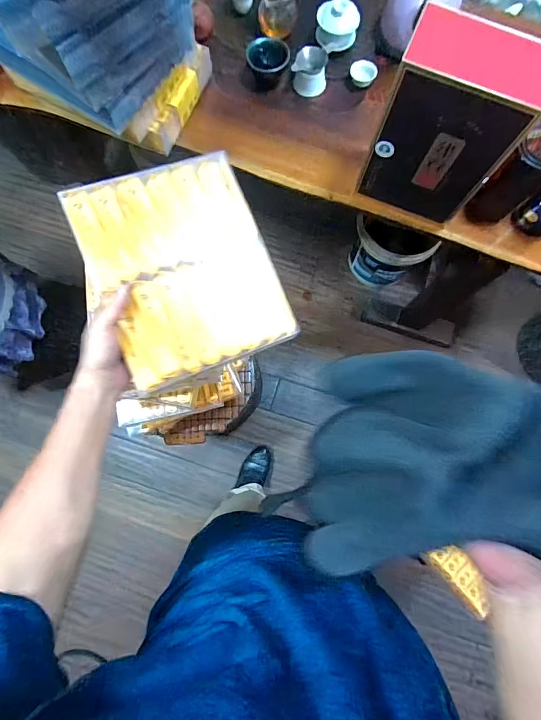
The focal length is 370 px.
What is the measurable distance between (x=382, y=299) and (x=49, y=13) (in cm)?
123.0

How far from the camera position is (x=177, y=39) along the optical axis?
1.948ft

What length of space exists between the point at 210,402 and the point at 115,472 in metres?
0.659

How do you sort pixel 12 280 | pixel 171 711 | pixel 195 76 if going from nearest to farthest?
pixel 171 711 → pixel 195 76 → pixel 12 280

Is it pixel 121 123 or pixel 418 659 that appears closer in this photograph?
pixel 418 659

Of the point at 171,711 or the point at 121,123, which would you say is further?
the point at 121,123

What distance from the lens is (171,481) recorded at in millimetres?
1326

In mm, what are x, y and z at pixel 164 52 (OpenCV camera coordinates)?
(-169, -490, 591)

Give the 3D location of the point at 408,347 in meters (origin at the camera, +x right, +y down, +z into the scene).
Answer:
(0.539, -0.047, 1.449)

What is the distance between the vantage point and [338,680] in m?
0.254

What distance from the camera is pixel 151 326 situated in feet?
1.547

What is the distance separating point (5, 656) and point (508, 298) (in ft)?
5.394

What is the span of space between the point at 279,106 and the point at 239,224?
1.543ft

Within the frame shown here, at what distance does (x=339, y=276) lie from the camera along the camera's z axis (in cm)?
146.1

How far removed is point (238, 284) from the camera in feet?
1.640

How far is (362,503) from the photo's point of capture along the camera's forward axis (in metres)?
0.301

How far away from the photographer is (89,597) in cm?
107.9

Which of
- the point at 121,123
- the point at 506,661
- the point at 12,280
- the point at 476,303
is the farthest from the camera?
the point at 476,303

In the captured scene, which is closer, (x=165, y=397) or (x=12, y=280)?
(x=165, y=397)

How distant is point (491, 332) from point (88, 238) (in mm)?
1501

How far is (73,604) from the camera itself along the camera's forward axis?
3.436 ft

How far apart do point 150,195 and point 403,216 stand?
49.6cm

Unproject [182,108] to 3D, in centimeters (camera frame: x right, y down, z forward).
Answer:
(-17.2, -49.1, 72.4)
